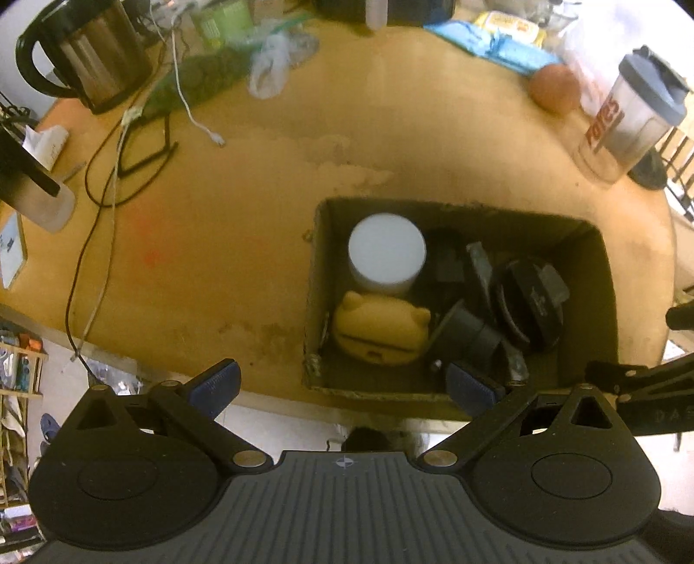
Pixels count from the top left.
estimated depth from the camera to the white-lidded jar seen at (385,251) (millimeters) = 214
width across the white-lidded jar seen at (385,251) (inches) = 2.1
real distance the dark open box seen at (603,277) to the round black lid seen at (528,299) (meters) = 0.073
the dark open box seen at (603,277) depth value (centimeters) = 19.6
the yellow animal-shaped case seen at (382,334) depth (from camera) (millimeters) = 212
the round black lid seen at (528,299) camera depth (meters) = 0.211
